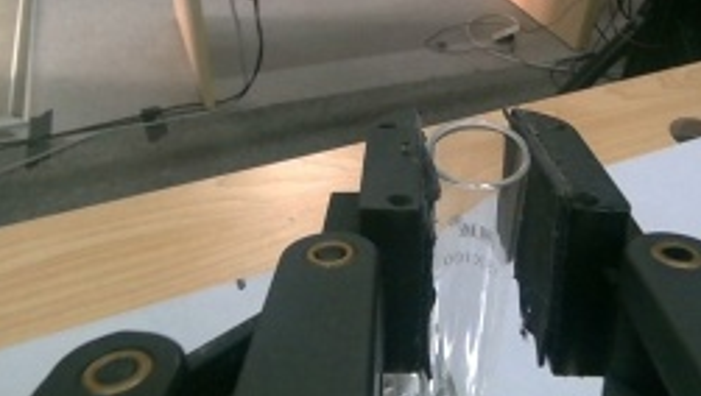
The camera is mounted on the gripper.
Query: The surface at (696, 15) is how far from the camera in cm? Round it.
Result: 135 centimetres
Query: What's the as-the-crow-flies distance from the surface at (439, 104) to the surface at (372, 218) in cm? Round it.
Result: 158 centimetres
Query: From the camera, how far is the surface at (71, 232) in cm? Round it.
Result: 35 centimetres
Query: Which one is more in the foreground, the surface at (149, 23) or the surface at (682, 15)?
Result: the surface at (682, 15)
